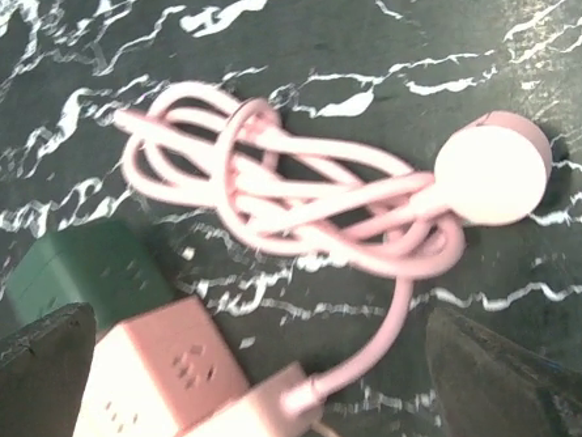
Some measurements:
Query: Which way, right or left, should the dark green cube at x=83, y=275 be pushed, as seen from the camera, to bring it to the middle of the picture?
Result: right
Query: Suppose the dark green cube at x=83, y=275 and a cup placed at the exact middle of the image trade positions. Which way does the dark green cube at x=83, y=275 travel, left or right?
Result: right
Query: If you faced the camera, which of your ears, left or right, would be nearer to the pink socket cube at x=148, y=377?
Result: right
